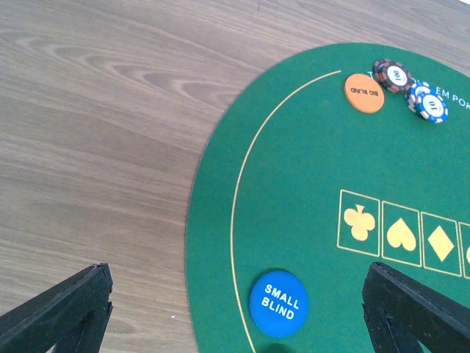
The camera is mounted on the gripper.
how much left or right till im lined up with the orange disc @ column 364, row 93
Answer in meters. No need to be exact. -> right 0.14 meters
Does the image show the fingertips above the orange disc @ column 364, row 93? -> no
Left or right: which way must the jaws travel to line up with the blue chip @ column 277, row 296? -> right
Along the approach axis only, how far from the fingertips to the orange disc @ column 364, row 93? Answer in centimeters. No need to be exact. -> 26 centimeters
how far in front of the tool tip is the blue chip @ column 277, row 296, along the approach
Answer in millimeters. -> 93 millimeters
